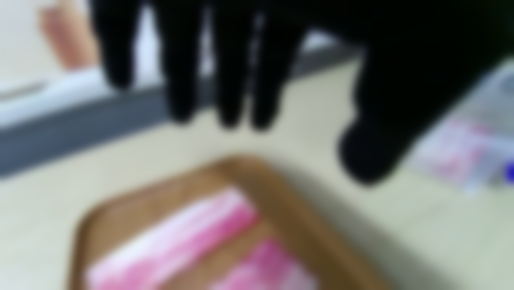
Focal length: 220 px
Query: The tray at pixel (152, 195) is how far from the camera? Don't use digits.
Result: twenty-seven centimetres
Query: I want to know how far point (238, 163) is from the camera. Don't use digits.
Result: thirty centimetres
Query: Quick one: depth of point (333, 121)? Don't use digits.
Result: thirty-eight centimetres
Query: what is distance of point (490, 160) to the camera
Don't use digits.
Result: twenty-seven centimetres
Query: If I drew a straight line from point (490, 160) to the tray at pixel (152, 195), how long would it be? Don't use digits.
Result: forty-two centimetres
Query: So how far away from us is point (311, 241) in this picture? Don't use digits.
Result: twenty centimetres
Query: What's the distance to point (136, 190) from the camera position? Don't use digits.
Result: twenty-seven centimetres
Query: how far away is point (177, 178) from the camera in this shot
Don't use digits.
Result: twenty-nine centimetres
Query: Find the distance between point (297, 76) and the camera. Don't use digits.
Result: fifty-six centimetres
